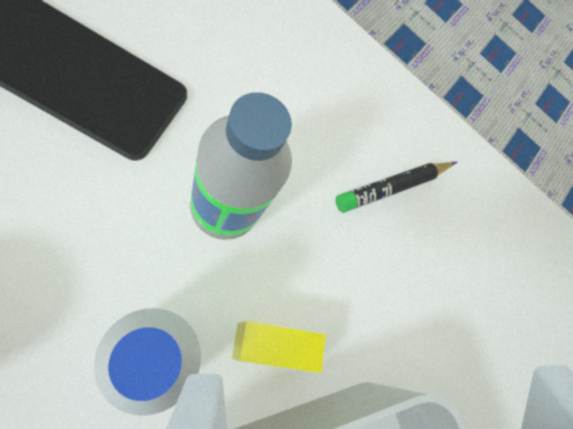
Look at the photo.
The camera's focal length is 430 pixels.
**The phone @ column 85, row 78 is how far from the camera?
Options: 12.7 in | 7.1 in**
12.7 in

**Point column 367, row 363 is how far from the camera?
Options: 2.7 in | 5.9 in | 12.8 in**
12.8 in

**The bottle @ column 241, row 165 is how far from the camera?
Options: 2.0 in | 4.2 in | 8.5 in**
8.5 in

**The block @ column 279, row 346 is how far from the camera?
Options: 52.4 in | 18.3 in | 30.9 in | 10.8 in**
10.8 in

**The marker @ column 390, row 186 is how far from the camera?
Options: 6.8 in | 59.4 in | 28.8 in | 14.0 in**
14.0 in

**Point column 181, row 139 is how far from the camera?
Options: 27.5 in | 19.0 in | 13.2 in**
13.2 in

